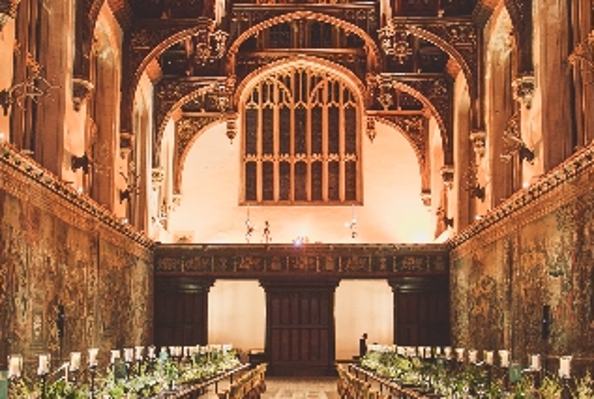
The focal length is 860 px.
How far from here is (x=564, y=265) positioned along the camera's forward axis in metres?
15.6

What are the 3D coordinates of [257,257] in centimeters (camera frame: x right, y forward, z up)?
(-132, 2896, -196)

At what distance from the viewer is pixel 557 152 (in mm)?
17398

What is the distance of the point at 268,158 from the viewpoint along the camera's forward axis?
110ft

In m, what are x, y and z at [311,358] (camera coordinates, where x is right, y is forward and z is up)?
(0.52, 29.94, -5.57)

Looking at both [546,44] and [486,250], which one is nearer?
[546,44]

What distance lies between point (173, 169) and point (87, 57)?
13.1 m

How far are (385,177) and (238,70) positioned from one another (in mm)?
7037

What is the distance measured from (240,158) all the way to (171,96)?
16.2ft

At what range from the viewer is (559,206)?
1597 cm

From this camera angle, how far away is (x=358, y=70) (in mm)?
30893

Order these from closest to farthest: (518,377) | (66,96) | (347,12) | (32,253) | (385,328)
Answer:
(518,377), (32,253), (66,96), (347,12), (385,328)

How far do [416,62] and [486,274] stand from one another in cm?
927

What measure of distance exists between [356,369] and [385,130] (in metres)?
14.3

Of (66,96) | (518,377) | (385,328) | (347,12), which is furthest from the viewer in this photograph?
(385,328)

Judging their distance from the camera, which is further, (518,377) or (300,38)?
(300,38)

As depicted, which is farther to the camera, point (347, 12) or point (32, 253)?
point (347, 12)

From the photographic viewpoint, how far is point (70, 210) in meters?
18.6

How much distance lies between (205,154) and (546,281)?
1916cm

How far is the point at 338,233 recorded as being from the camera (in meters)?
33.0

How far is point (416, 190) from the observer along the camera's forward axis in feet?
110

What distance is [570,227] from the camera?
15294mm

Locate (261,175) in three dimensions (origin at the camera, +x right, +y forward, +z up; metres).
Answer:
(-1.38, 33.50, 0.93)
